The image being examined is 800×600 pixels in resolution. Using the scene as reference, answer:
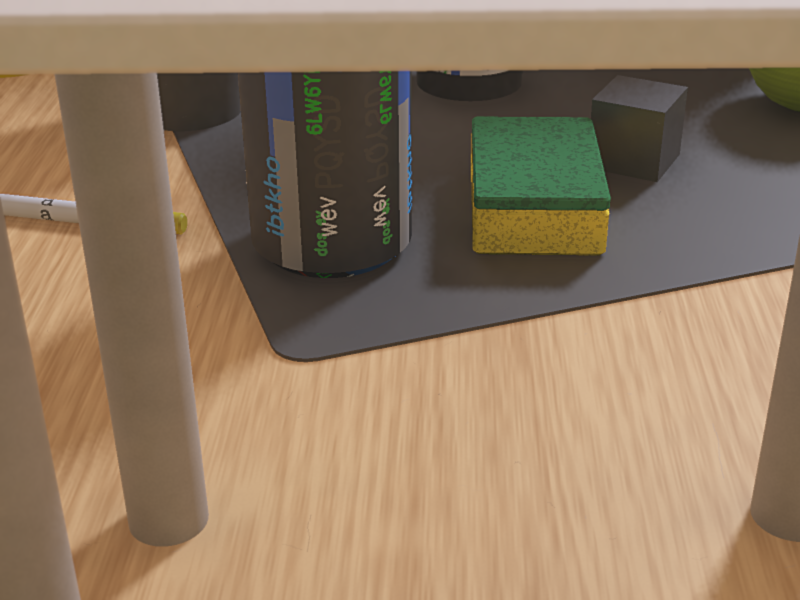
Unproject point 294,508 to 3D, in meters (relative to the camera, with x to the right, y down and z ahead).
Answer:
(-0.034, 0.067, 0.392)

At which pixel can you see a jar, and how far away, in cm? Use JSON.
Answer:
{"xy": [328, 168], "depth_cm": 48.1}

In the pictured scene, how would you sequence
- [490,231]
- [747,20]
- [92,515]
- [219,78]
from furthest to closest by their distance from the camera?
1. [219,78]
2. [490,231]
3. [92,515]
4. [747,20]

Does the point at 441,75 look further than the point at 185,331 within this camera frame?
Yes

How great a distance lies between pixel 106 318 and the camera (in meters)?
0.337

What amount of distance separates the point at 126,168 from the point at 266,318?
180 mm

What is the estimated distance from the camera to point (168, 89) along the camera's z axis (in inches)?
24.85

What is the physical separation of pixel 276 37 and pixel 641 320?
1.144 ft

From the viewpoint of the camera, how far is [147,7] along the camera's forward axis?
6.32 inches

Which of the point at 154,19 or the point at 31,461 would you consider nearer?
the point at 154,19

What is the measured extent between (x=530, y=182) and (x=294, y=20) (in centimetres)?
37.5

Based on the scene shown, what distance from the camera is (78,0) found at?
163 mm

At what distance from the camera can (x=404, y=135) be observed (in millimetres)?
496

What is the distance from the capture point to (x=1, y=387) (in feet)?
0.650

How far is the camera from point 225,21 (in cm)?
15.8

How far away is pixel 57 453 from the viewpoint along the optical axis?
0.417 m

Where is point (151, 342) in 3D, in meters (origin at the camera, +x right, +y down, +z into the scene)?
(-0.069, 0.012, 0.340)

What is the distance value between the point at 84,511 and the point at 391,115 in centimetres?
19.4
